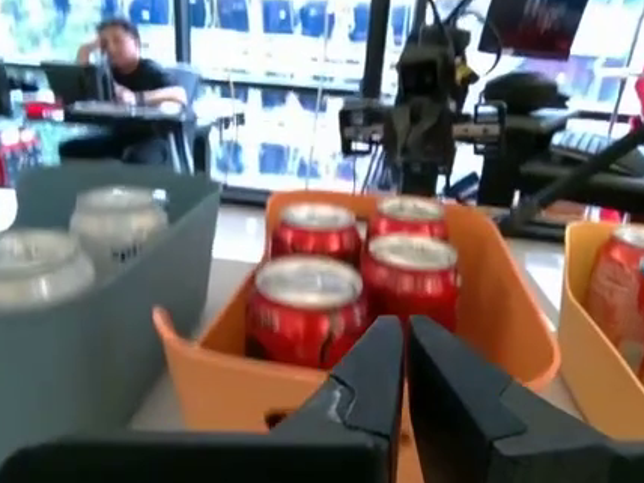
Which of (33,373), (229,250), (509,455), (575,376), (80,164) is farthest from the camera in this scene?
(229,250)

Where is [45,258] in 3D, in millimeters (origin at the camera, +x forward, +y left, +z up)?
(264, 146, -9)

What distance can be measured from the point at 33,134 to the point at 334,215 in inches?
109.51

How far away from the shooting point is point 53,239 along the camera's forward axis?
28.4 cm

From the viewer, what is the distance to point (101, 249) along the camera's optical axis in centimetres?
34.1

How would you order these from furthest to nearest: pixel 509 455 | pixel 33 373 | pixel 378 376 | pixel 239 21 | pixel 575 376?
pixel 239 21 → pixel 575 376 → pixel 33 373 → pixel 378 376 → pixel 509 455

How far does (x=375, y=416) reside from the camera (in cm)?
6.2

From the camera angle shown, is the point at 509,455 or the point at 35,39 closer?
the point at 509,455

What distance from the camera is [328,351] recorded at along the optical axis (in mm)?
250

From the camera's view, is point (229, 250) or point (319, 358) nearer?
point (319, 358)

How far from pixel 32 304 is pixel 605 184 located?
1153 millimetres

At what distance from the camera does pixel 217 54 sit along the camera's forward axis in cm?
269.6

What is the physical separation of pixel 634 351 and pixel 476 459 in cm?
39.6

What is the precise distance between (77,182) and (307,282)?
32.2 cm

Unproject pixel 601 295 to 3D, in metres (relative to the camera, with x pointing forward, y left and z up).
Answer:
(0.385, -0.229, -0.044)

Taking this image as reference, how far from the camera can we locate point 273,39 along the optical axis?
2.654 metres

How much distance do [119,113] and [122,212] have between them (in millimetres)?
2375

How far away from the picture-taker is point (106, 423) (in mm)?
289

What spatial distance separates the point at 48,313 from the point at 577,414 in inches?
13.49

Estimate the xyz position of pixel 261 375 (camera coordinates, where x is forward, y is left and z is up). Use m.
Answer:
(0.219, 0.027, -0.060)

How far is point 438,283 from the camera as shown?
0.291 metres

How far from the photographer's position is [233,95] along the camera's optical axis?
277.6 centimetres

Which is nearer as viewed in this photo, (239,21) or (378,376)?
(378,376)
